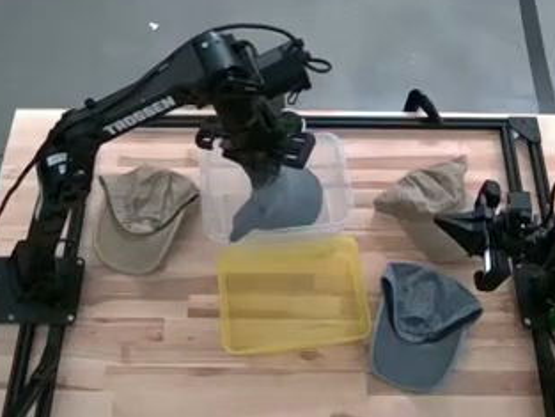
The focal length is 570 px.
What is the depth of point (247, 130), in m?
0.770
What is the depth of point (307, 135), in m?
0.797
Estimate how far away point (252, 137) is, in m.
0.792
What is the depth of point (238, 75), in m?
0.684
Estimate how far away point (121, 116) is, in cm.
67.4
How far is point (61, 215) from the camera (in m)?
0.802
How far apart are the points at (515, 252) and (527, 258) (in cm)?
2.2
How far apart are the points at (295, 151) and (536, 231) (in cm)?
35.9
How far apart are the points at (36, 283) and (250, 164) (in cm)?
39.7
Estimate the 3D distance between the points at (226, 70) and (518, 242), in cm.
49.8
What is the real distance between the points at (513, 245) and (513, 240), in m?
0.016
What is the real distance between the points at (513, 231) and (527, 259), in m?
0.064
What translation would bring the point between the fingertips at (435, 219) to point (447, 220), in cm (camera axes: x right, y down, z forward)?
1.7, 0.3, -0.9
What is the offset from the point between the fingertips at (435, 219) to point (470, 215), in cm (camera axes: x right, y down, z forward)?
5.4, -0.5, -0.2
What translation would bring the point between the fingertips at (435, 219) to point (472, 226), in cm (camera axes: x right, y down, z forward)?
5.2, 1.0, -1.8
